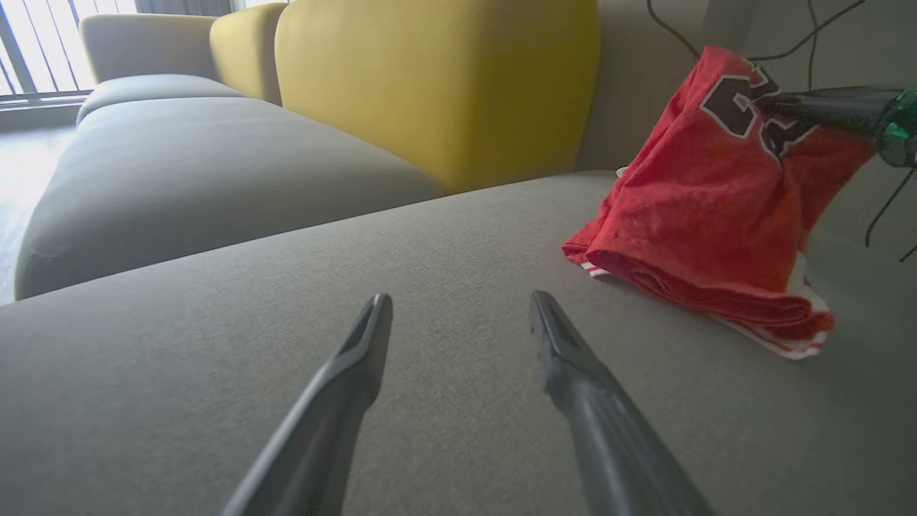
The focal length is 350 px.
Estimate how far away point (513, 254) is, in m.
0.307
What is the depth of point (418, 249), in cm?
30.9
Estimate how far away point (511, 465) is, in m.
0.146
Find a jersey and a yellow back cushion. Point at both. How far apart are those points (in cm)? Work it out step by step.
Jersey: at (710, 208), depth ≈ 23.8 cm
Yellow back cushion: at (438, 79), depth ≈ 61.1 cm
Offset in the image plane ≈ 34.0 cm
Depth offset = 61.1 - 23.8 = 37.3 cm
Total distance = √(offset in the image plane² + depth offset²) = √(34.0² + 37.3²) = 50.5 cm
